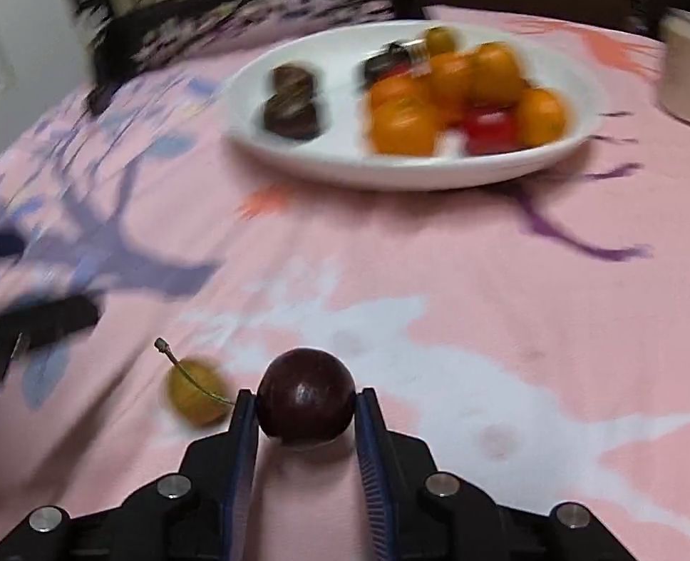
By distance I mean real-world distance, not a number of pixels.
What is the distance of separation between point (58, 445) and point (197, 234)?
0.128 m

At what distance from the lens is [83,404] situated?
15.7 cm

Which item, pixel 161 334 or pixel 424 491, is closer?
pixel 424 491

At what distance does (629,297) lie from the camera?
164 millimetres

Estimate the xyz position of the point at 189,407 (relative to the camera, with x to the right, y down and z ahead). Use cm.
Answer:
(-5.3, 4.4, 14.0)

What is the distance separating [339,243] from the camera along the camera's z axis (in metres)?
0.205

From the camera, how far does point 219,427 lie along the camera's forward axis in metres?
0.147

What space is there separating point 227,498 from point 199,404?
7.1cm

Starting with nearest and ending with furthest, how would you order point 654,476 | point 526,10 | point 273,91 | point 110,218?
point 654,476 < point 110,218 < point 273,91 < point 526,10

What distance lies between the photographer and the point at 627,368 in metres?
0.142

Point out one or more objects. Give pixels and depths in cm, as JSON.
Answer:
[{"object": "dark purple round plum", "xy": [307, 405], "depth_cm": 11.2}]

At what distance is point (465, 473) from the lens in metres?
0.127

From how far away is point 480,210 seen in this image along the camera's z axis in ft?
0.692

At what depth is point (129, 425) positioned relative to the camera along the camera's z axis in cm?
15.0

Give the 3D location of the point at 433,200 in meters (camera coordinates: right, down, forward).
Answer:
(0.045, -0.040, 0.218)

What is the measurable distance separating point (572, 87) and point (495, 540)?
29.7 cm

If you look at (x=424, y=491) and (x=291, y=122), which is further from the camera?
(x=291, y=122)

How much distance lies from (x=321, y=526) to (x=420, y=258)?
4.68 inches
